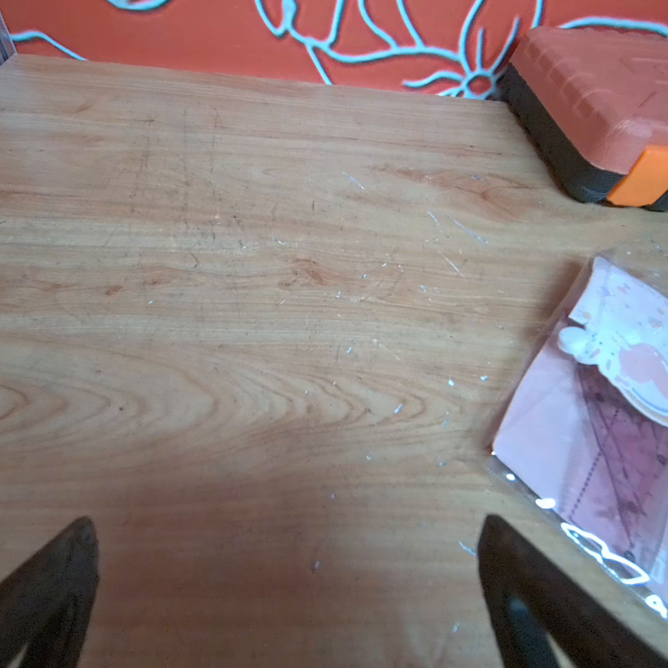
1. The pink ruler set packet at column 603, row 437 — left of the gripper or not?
no
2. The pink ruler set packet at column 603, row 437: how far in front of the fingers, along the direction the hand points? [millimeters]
~71 mm
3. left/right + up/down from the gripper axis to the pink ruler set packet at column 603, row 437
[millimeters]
right 150 mm / down 35 mm
